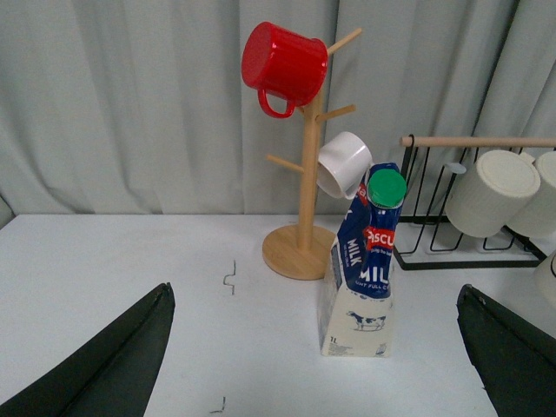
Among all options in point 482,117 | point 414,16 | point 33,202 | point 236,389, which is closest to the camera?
point 236,389

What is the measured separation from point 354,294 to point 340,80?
0.30m

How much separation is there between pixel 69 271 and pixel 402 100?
538mm

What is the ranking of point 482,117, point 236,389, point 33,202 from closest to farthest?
1. point 236,389
2. point 482,117
3. point 33,202

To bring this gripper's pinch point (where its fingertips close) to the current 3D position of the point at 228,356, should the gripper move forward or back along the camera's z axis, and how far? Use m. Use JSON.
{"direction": "forward", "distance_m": 0.271}

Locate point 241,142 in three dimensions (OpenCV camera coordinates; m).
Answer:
(-0.056, -0.109, 0.527)

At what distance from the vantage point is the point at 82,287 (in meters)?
0.46

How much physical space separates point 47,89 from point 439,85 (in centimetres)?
54.6

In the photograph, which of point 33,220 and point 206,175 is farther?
point 33,220

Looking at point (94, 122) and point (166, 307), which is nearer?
point (166, 307)

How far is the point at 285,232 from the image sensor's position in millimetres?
552

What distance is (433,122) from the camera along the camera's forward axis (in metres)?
0.53

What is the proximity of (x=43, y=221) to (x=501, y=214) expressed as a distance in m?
0.71

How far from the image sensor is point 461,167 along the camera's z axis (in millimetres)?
422

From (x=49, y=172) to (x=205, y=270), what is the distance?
1.012 feet

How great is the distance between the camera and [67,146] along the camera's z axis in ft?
1.69

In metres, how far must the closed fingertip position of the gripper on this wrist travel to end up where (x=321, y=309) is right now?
0.33

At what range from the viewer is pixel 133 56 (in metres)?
0.44

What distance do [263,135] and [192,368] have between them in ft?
1.06

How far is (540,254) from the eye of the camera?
529 mm

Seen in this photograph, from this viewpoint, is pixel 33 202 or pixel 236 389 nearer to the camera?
pixel 236 389

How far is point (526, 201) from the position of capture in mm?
409

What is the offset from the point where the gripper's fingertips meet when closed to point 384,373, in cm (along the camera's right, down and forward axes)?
(10.2, 14.4, 25.6)

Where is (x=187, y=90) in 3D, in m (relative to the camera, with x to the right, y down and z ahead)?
(-0.124, -0.168, 0.471)

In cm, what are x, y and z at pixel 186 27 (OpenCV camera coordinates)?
(-11.4, -23.1, 42.7)

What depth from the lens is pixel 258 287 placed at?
46.6 cm

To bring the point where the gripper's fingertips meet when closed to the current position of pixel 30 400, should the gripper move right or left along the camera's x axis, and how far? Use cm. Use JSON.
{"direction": "left", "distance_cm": 5.2}
